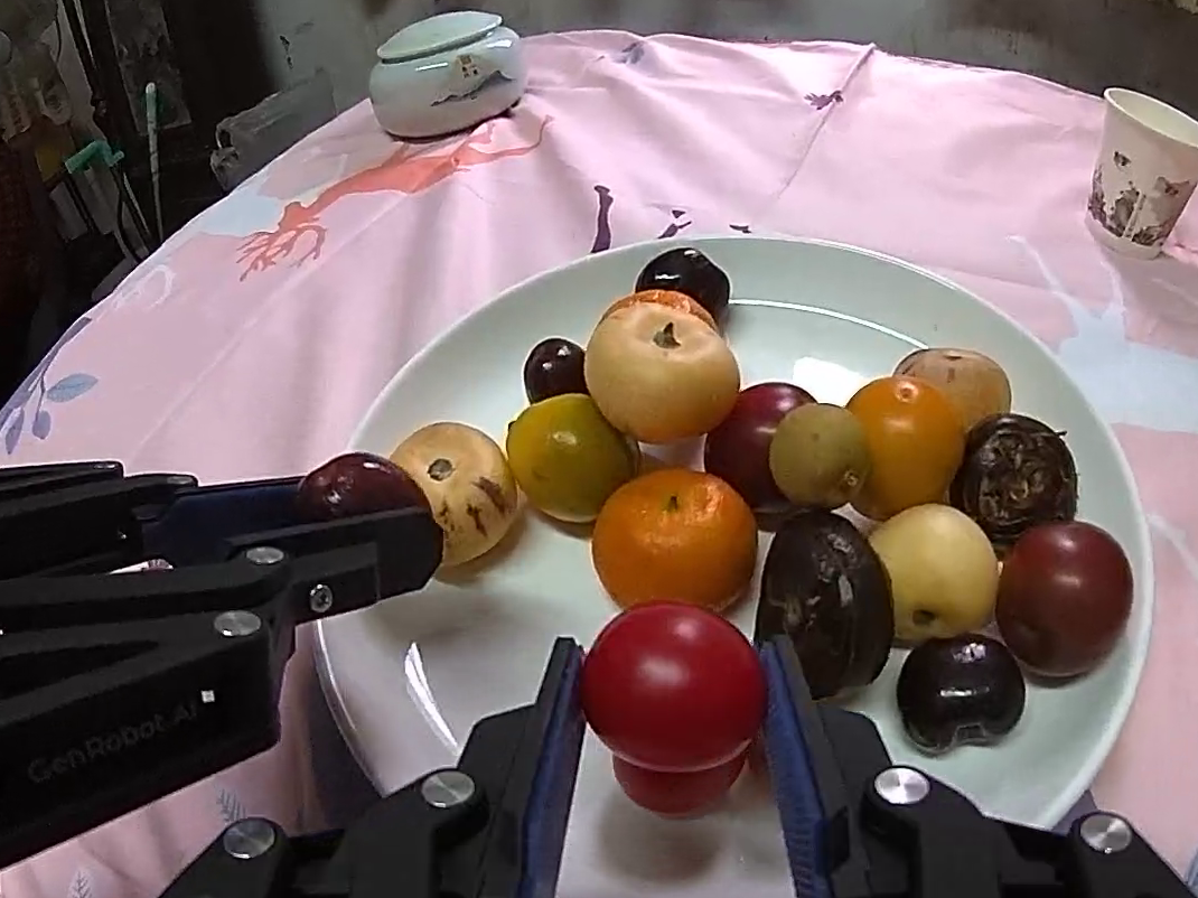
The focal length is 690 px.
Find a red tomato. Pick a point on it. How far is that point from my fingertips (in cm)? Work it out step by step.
Where the fingertips would meet: pixel (684, 674), depth ≈ 12.9 cm
Red tomato: pixel (671, 680), depth ≈ 10.7 cm
Forward = object depth - fingertip depth = 10.7 - 12.9 = -2.2 cm
Right of the fingertips ≈ -0.2 cm
Down from the fingertips ≈ -0.5 cm
Straight-line distance = √(forward² + right² + down²) = √((-2.2)² + (-0.2)² + (-0.5)²) = 2.3 cm
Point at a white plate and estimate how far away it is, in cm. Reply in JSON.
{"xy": [820, 316], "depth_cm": 26.5}
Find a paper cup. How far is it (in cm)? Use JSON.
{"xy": [1156, 153], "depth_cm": 26.2}
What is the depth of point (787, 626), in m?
0.16
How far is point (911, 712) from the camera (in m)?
0.16
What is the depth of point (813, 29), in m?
0.90
